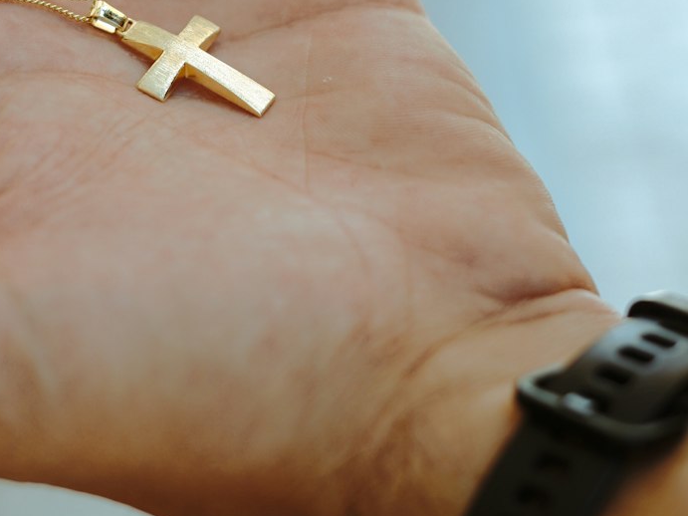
(1) I need the length of the gold cross pendant.
Solution: 3.4 centimetres
(2) So how far away from us is the gold cross pendant in this picture?
Solution: 35.9 centimetres
(3) how wide would u say the gold cross pendant is
Solution: 1.6 centimetres
